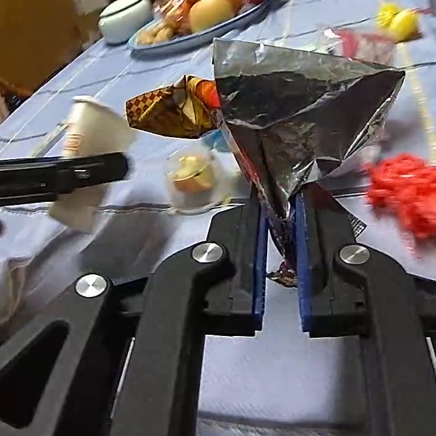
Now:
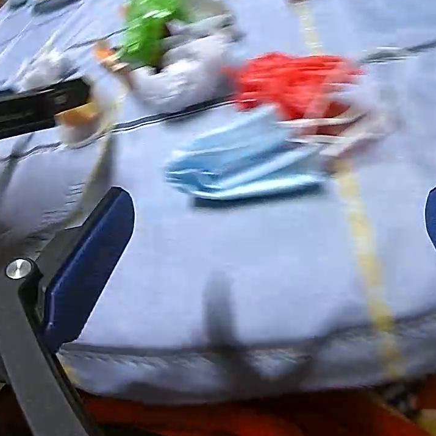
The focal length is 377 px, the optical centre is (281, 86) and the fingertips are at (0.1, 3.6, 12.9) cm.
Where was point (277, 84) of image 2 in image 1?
[409, 191]
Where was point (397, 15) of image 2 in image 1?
out of view
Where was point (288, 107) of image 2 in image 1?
[419, 213]
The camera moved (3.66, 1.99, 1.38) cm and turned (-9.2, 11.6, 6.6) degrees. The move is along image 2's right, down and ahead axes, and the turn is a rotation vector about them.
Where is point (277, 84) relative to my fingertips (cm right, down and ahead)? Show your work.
In image 1: (409, 191)
Lens distortion: too large to triangulate
Estimated depth: about 19.3 cm
Right of the camera = (x - centre x) * depth / focal length = (277 - 281) * 19.3 / 377 = -0.2 cm
Down from the camera = (y - centre y) * depth / focal length = (84 - 86) * 19.3 / 377 = -0.1 cm
From the fingertips = (right, down, depth) - fingertips = (-0.2, -0.1, 19.3) - (0.1, 3.6, 12.9) = (-0.3, -3.7, 6.4) cm
Between the fingers? no
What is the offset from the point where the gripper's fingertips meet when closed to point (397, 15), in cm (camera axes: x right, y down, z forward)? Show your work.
In image 1: out of view, so can't triangulate
Estimated depth: about 26.7 cm
Right of the camera: about 8.6 cm
Down from the camera: about -5.3 cm
From the fingertips = (right, down, depth) - fingertips = (8.6, -5.3, 26.7) - (0.1, 3.6, 12.9) = (8.5, -8.9, 13.8) cm
Between the fingers? no
